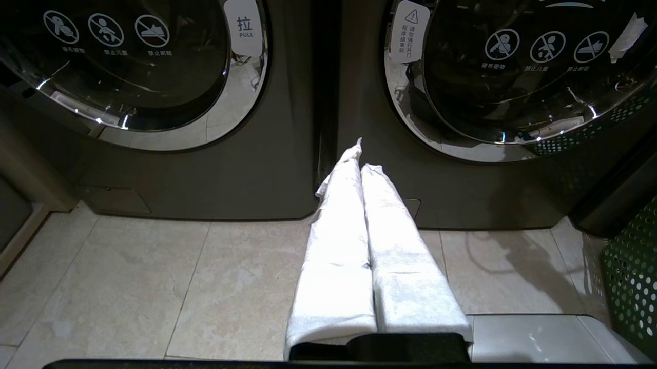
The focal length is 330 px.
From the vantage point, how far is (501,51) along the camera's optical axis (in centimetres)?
57.8

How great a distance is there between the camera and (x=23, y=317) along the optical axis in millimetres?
824

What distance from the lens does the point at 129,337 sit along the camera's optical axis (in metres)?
0.797

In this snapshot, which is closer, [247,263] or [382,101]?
[382,101]

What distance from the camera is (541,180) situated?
32.39 inches

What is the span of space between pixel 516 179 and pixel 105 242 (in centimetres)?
109.8

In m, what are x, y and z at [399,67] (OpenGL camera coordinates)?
(0.125, 0.211, -0.602)

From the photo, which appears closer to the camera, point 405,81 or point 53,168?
point 405,81

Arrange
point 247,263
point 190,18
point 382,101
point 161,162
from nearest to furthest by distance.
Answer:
point 190,18
point 382,101
point 161,162
point 247,263

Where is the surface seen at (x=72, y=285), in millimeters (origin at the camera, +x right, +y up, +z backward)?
(-658, -252, -878)

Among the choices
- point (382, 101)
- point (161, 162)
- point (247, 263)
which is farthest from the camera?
point (247, 263)

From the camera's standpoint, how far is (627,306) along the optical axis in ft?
2.599

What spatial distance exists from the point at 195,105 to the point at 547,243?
0.989m

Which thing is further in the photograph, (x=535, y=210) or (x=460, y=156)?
(x=535, y=210)

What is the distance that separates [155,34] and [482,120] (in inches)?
24.55

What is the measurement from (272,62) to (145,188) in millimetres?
509

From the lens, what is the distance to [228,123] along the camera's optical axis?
0.710 metres

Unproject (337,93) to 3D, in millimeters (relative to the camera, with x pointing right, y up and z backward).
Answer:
(21, 190, -687)

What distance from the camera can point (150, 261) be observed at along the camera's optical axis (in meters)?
0.921

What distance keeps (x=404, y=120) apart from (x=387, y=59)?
137 millimetres

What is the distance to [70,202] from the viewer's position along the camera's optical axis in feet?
3.249

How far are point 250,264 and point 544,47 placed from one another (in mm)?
803

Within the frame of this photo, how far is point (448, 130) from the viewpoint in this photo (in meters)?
0.695
